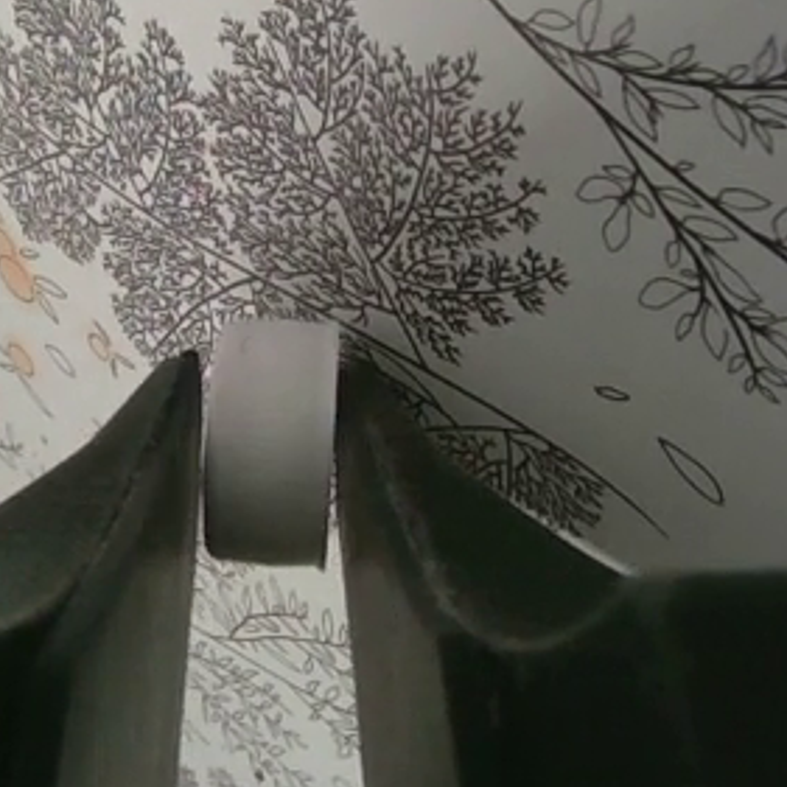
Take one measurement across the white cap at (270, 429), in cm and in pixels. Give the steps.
Physical size ≈ 3.0 cm
Edge pixels: (265, 563), (275, 320)
Apparent size = √((275 - 265)² + (563 - 320)²) = 243 px
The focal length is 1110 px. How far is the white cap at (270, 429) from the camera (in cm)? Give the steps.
Distance from the camera = focal length × physical size / apparent size = 1110 × 3.0 / 243 = 13.7 cm
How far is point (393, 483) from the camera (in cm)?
10.0
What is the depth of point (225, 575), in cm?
20.7
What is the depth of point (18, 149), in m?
0.19
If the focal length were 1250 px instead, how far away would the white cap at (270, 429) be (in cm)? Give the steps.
Distance from the camera = focal length × physical size / apparent size = 1250 × 3.0 / 243 = 15.4 cm
